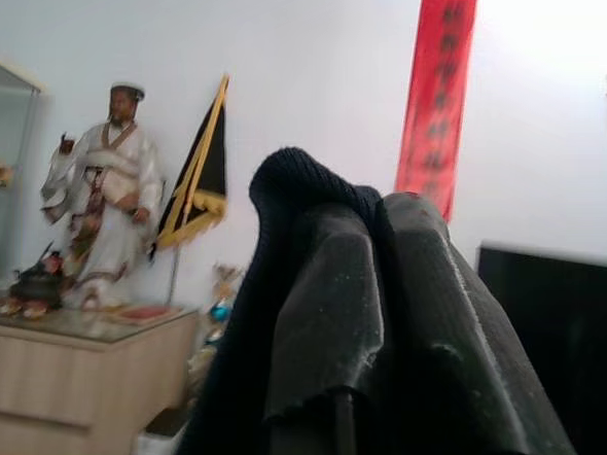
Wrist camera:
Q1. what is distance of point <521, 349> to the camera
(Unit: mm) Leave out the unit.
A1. 66

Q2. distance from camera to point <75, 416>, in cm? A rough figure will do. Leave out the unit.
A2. 82

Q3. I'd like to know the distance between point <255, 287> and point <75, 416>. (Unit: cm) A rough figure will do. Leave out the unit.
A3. 93

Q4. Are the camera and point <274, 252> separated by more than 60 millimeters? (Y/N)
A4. Y.

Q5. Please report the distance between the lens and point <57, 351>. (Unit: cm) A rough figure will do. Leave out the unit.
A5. 83

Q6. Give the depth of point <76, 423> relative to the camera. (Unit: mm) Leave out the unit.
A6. 821

